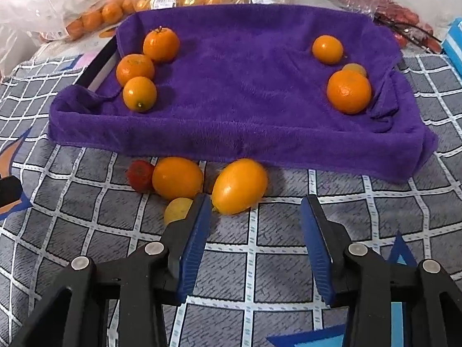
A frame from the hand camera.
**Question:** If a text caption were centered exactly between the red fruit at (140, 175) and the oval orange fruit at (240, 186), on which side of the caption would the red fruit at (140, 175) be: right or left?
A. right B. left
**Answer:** B

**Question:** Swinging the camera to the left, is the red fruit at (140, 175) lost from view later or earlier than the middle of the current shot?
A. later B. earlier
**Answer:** A

